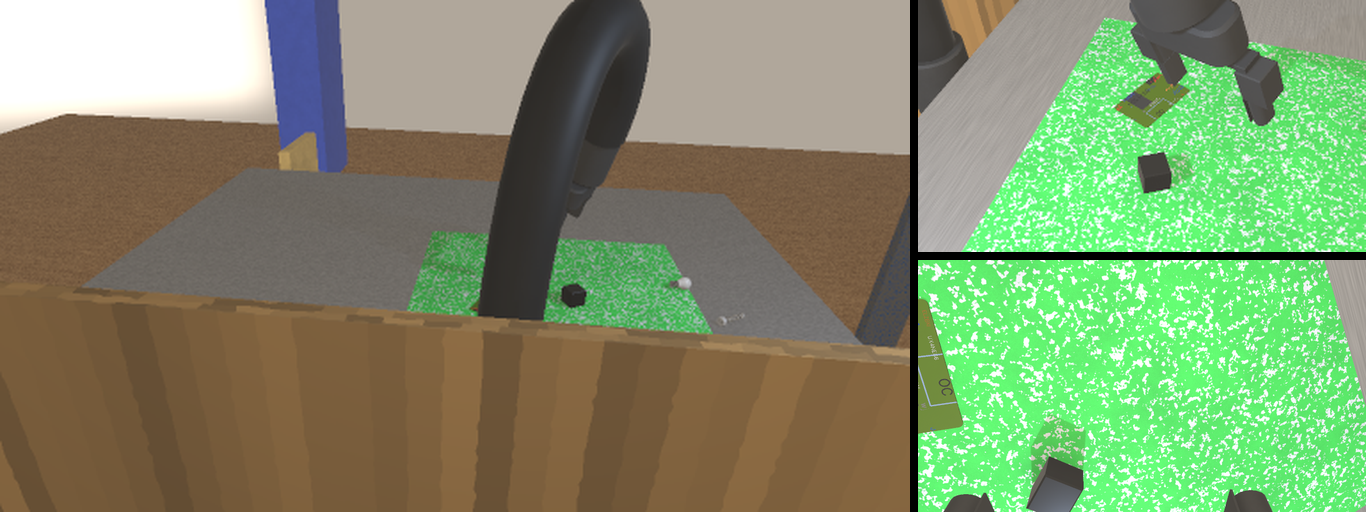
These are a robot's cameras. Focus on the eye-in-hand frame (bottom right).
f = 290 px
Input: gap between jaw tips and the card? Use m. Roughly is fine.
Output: 0.16 m.
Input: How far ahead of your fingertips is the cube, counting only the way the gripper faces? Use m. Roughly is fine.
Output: 0.06 m.
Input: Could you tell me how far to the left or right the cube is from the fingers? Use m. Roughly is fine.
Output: Left by 0.04 m.
